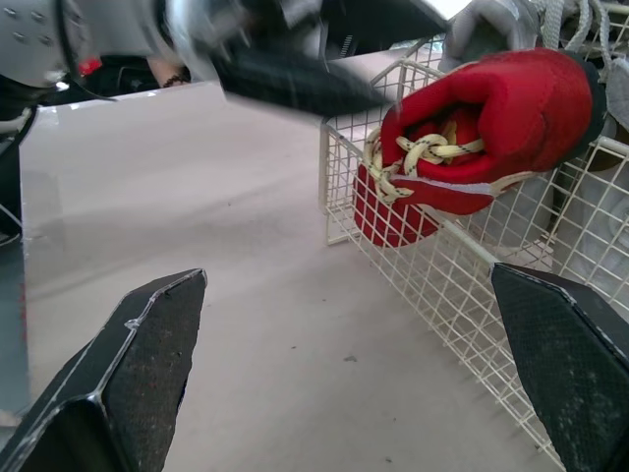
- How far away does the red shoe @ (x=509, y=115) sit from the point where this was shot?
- Roughly 13.9 cm.
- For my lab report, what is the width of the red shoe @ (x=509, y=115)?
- Probably around 5.4 cm.
